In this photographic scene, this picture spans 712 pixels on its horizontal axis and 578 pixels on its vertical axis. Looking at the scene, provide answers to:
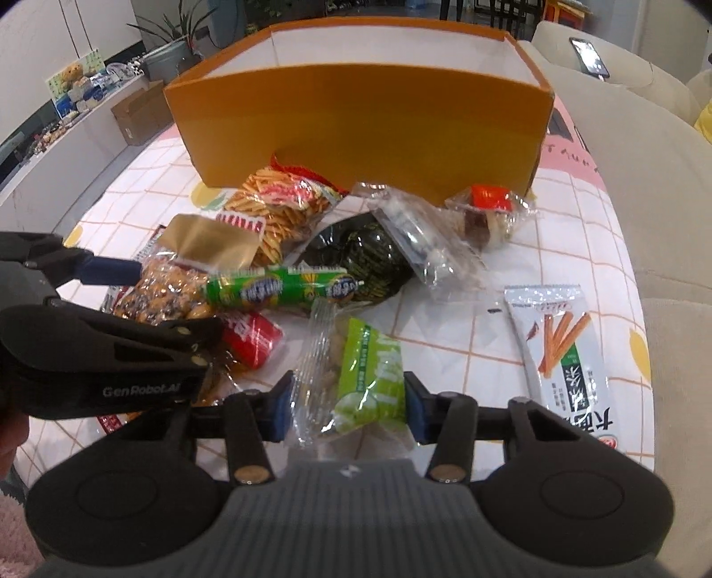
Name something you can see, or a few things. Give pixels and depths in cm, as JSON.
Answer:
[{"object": "green snack packet", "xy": [370, 377], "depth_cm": 11.3}, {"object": "orange box", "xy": [357, 119], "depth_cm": 20.3}]

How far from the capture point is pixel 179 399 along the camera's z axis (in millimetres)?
111

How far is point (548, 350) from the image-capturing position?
6.69 inches

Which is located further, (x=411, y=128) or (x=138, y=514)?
(x=411, y=128)

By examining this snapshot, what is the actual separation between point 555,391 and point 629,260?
0.565 feet

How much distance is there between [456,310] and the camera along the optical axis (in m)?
0.202

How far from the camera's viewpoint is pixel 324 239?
208mm

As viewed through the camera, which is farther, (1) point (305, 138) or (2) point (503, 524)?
(1) point (305, 138)

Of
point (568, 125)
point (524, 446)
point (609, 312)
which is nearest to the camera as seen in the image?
point (524, 446)

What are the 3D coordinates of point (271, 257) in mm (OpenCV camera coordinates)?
(-49, -26, 199)

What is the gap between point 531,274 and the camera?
0.691 feet

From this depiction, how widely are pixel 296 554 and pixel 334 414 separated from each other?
0.224 feet

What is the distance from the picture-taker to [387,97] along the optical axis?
0.183 meters

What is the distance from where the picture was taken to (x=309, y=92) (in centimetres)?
19.1

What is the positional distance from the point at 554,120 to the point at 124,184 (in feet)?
1.829

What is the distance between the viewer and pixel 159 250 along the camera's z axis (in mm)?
209

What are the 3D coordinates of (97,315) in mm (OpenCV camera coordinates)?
(-101, 6, 104)

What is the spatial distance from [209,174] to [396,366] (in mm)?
263
